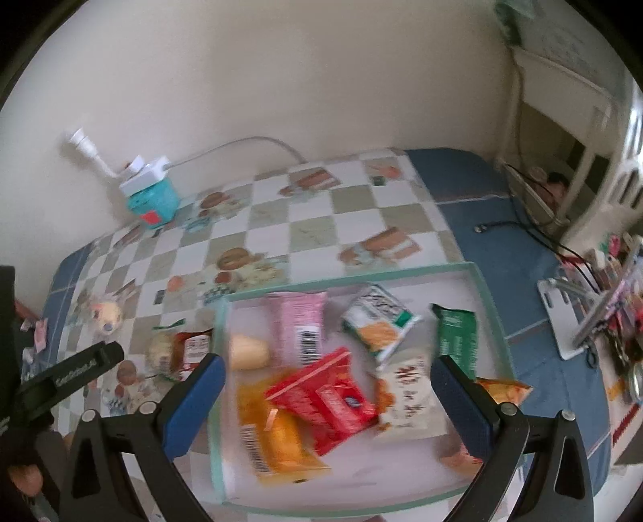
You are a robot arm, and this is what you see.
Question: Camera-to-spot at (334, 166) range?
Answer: From the lens, the spot at (334, 166) is about 16.0 inches away.

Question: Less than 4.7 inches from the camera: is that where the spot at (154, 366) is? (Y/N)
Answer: N

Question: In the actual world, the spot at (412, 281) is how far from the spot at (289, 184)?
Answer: The spot at (289, 184) lies at a distance from the spot at (412, 281) of about 10.6 inches.

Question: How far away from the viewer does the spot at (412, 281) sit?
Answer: The range from the camera to the spot at (412, 281) is 10.4 inches.

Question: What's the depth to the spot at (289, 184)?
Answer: The camera sees the spot at (289, 184) at a depth of 15.7 inches.

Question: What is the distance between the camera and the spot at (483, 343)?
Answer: The spot at (483, 343) appears at a camera distance of 8.6 inches.

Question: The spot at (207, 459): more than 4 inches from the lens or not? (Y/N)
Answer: Y

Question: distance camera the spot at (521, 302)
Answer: The distance from the camera to the spot at (521, 302) is 9.3 inches.

